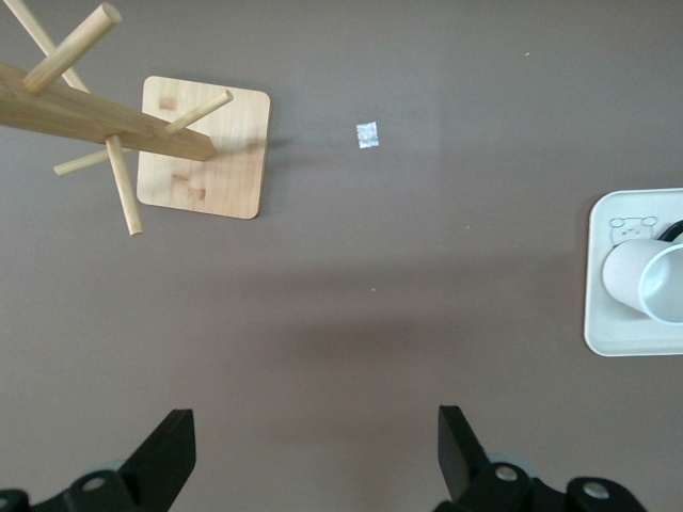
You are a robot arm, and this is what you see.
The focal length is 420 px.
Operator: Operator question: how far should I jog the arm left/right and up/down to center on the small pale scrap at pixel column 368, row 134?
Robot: 3.9 cm right, 18.8 cm up
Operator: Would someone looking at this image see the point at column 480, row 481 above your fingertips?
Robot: no
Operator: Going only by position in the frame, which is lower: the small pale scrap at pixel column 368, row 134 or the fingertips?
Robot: the fingertips
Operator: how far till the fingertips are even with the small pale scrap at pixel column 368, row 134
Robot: 37.3 cm
